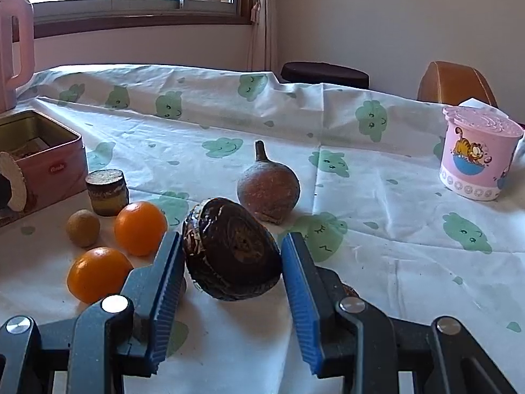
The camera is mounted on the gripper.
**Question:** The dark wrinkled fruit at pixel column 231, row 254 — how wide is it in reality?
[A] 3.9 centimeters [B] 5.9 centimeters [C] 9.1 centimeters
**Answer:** A

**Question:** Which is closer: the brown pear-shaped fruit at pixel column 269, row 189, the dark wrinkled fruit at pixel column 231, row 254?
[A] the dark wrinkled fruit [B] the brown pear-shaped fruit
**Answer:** A

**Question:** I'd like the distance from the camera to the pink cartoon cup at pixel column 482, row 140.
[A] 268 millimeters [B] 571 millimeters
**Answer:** A

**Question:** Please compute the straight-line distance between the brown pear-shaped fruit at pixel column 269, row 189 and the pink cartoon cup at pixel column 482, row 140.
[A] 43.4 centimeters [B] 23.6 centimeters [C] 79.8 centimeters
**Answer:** B

